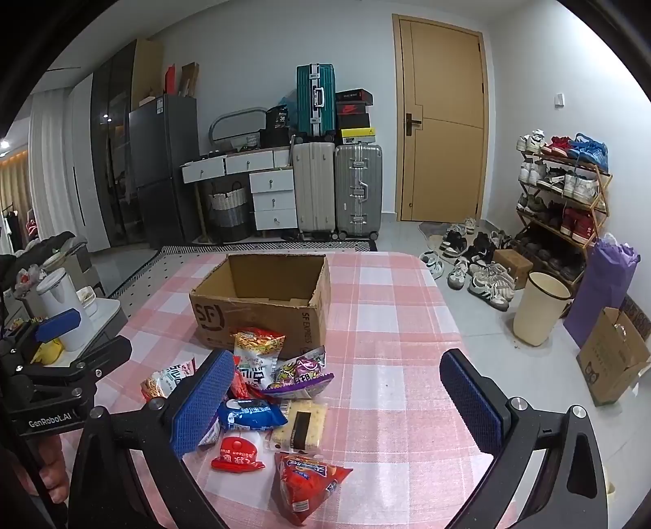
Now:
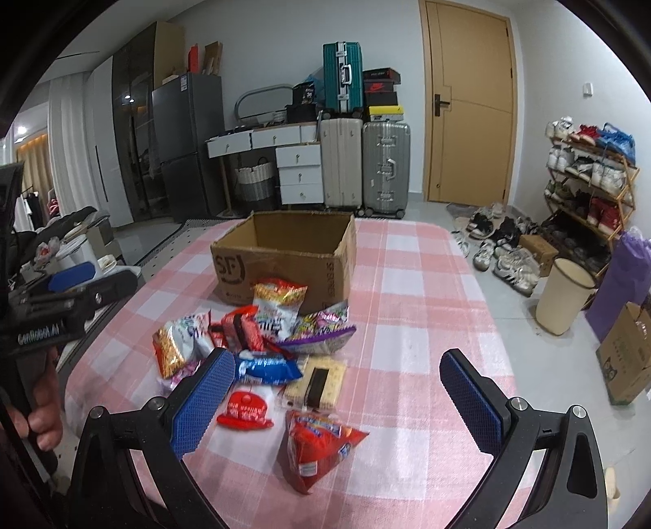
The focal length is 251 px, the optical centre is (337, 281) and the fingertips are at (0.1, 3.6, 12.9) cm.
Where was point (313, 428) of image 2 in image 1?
[302, 471]
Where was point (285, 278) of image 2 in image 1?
[263, 326]
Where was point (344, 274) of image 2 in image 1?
[319, 321]
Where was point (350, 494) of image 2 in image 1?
[340, 523]
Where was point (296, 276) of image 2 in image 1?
[273, 325]
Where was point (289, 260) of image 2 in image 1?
[266, 310]
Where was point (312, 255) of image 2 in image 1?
[288, 306]
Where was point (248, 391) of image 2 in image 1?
[238, 436]
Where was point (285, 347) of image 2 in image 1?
[269, 394]
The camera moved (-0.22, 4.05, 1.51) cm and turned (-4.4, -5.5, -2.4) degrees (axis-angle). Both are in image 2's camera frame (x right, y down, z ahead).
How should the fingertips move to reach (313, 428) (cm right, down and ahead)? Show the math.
In image 1: (302, 471)
Lens distortion: too large to triangulate
Depth ≈ 19.2 cm
Right of the camera ≈ -2.1 cm
Down from the camera ≈ 12.8 cm
Offset = (right, down, depth) - fingertips = (-2.1, 12.8, 19.2) - (0.1, 3.6, 12.9) = (-2.2, 9.2, 6.3) cm
Between the fingers? no
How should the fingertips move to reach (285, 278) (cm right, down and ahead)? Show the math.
In image 1: (263, 326)
Lens distortion: too large to triangulate
Depth ≈ 36.2 cm
Right of the camera ≈ -7.6 cm
Down from the camera ≈ -0.6 cm
Offset = (right, down, depth) - fingertips = (-7.6, -0.6, 36.2) - (0.1, 3.6, 12.9) = (-7.7, -4.2, 23.3) cm
Between the fingers? no
